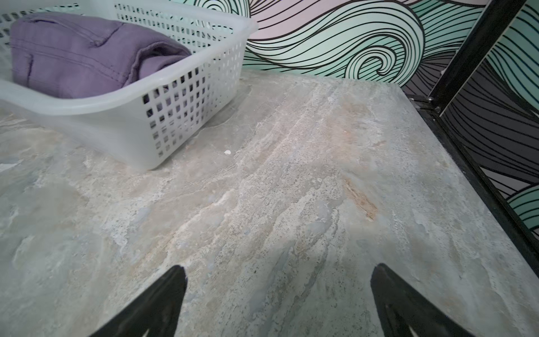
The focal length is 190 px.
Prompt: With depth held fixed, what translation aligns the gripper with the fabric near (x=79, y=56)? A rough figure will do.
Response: Left 21 cm, then up 10 cm

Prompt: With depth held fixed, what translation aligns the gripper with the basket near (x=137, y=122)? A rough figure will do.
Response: Left 12 cm, then up 5 cm

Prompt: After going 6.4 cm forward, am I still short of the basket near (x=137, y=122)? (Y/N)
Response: Y

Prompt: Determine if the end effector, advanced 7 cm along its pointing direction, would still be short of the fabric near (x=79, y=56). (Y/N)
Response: Y

